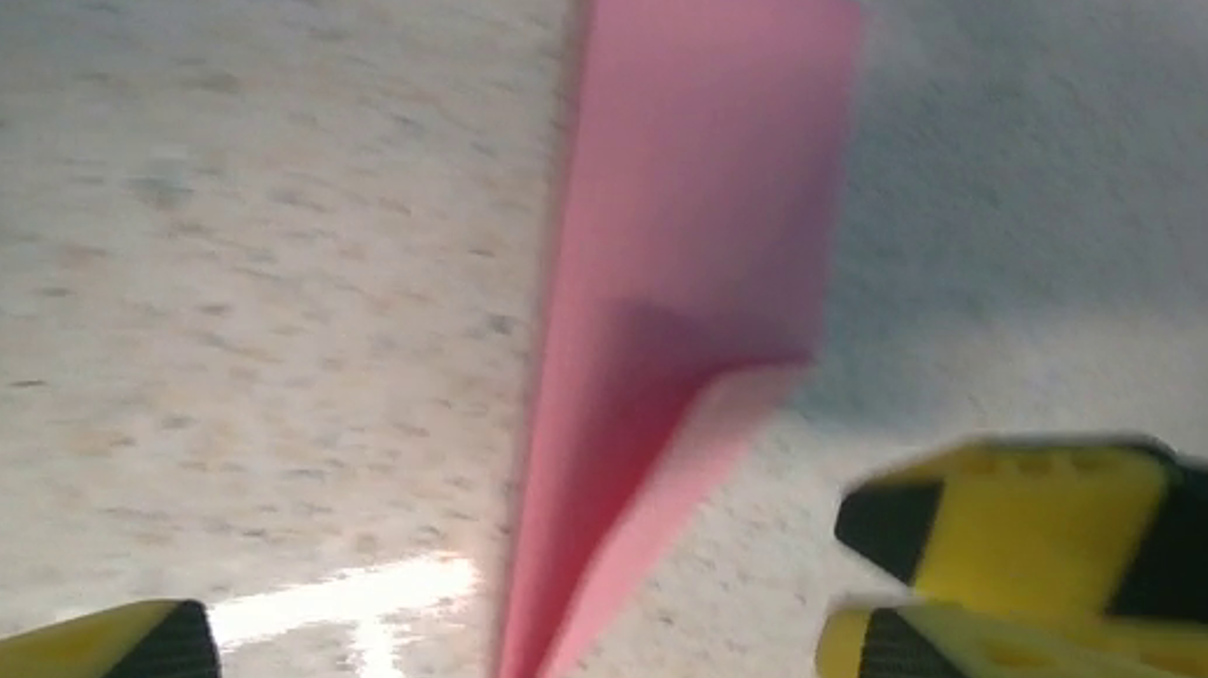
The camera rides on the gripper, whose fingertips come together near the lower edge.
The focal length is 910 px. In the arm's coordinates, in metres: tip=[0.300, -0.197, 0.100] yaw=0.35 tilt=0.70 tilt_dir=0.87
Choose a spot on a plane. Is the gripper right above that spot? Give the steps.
Plane: pixel (676, 293)
Going straight down, the gripper lands at: (247, 446)
Offset right in the picture ≈ 0.106 m
Offset up in the picture ≈ 0.021 m
Picture right, in the arm's axes = (cos(yaw), sin(yaw)) = (cos(0.35), sin(0.35)) = (0.939, 0.343)
Picture up, in the arm's axes = (-sin(yaw), cos(yaw)) = (-0.343, 0.939)
Move = offset right * picture right + offset up * picture up = 0.106 * (0.939, 0.343) + 0.021 * (-0.343, 0.939) = (0.092, 0.056) m
New position = tip + move = (0.300, -0.197) + (0.092, 0.056) = (0.392, -0.141) m
Length of the move = sqrt(0.092^2 + 0.056^2) = 0.108 m
Lined up (within 0.02 m)? 0.108 >= 0.02, so no
